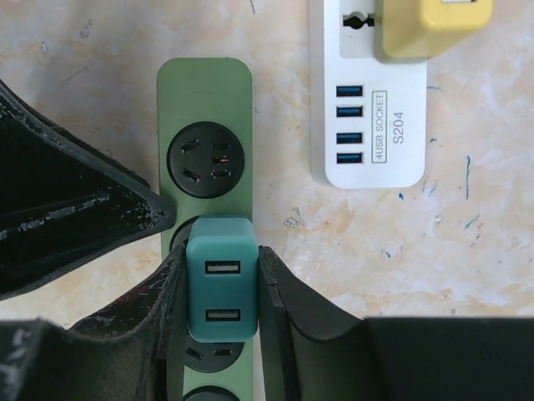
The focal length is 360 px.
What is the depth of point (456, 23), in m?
0.122
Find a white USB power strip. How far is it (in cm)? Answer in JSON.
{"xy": [369, 92], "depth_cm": 16.8}
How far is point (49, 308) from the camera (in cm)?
21.3
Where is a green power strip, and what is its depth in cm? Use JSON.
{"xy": [204, 85], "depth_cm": 17.0}
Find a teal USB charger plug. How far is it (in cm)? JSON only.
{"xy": [221, 248], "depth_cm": 12.6}
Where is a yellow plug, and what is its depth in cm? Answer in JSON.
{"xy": [425, 25], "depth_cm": 12.4}
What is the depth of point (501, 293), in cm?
21.0
